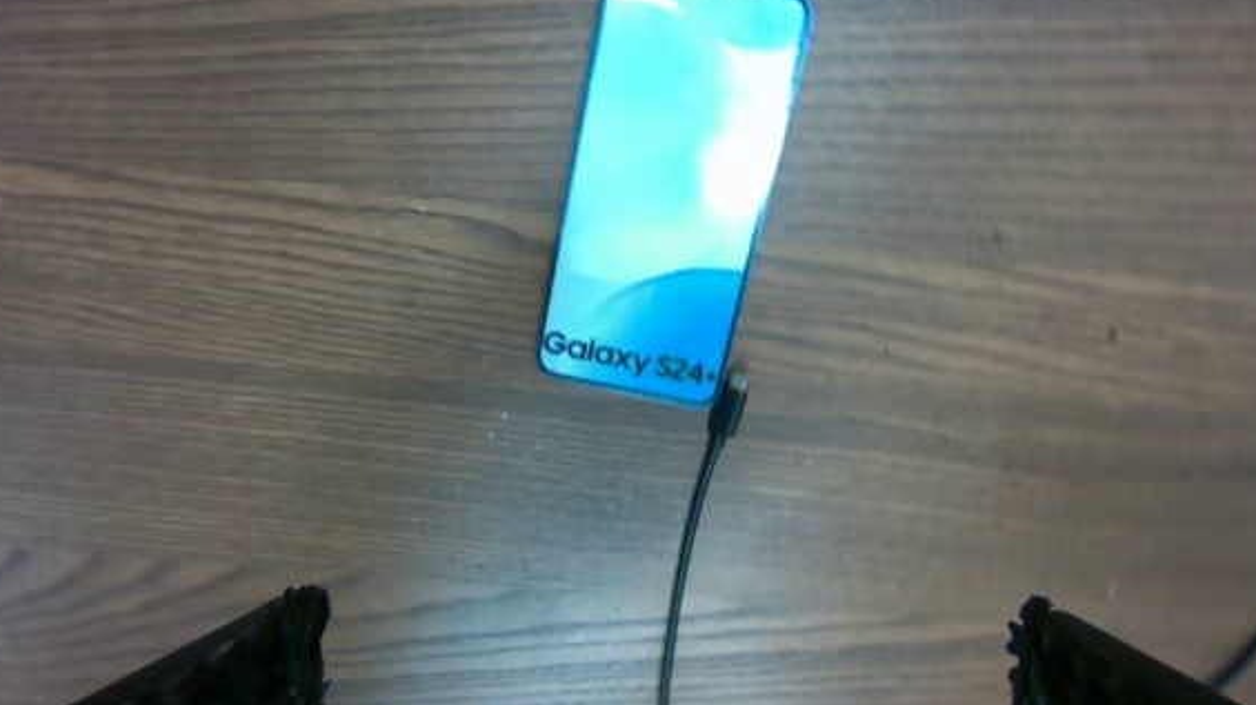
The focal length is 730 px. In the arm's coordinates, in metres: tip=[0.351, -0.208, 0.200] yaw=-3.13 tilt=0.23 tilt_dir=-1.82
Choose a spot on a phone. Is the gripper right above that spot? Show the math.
Phone: pixel (701, 43)
Spot straight below the gripper: (649, 353)
Offset right in the picture ≈ 0.019 m
Offset up in the picture ≈ 0.114 m
Picture right, in the arm's axes = (cos(yaw), sin(yaw)) = (cos(-3.13), sin(-3.13)) = (-1.000, -0.012)
Picture up, in the arm's axes = (-sin(yaw), cos(yaw)) = (0.012, -1.000)
Move = offset right * picture right + offset up * picture up = 0.019 * (-1.000, -0.012) + 0.114 * (0.012, -1.000) = (-0.018, -0.114) m
Goal = tip + move = (0.351, -0.208) + (-0.018, -0.114) = (0.333, -0.322) m
Length of the move = sqrt((-0.018)^2 + (-0.114)^2) = 0.115 m
Lined up (within 0.02 m)? 0.115 >= 0.02, so no
